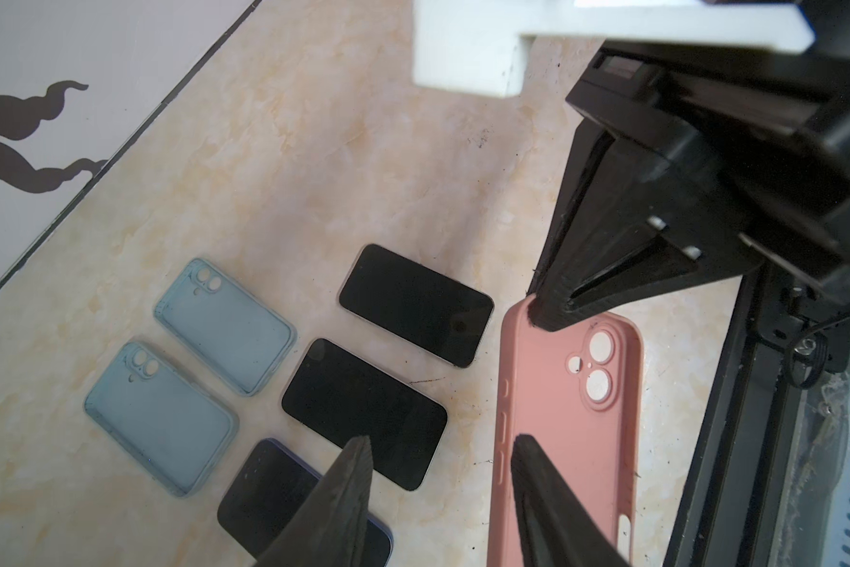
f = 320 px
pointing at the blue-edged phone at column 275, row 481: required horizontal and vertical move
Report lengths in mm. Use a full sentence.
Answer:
To aim the arm at the blue-edged phone at column 275, row 481, jog it 140 millimetres left and 189 millimetres down.
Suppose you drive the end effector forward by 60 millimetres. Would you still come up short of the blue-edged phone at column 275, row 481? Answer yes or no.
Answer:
Yes.
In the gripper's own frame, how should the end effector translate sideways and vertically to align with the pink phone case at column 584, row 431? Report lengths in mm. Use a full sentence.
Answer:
To line the gripper up with the pink phone case at column 584, row 431 in its own frame, it should move 70 millimetres right and 42 millimetres down.
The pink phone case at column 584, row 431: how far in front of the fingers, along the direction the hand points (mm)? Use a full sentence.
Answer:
To be level with the pink phone case, the gripper must still advance 41 millimetres.
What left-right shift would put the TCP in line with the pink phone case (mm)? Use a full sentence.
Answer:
The side offset from the fingertips to the pink phone case works out to 70 millimetres right.
